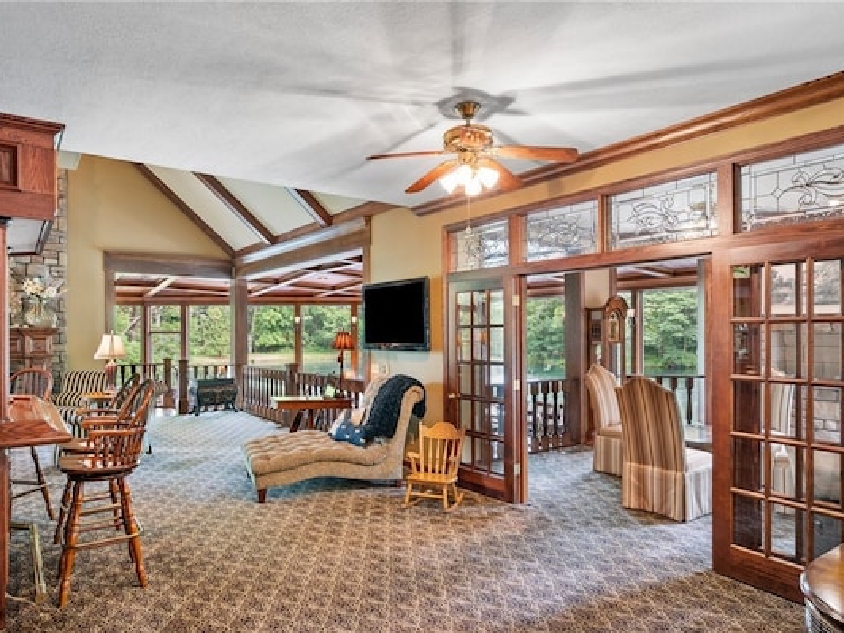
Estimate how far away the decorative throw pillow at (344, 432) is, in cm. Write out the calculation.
Edges: (328, 433), (365, 441)
Physical size ≈ 35.6 cm
Apparent size = √((365 - 328)² + (441 - 433)²) = 38 px
Focal length ≈ 550 px
Distance from the camera = focal length · physical size / apparent size = 550 · 35.6 / 38 = 515.3 cm
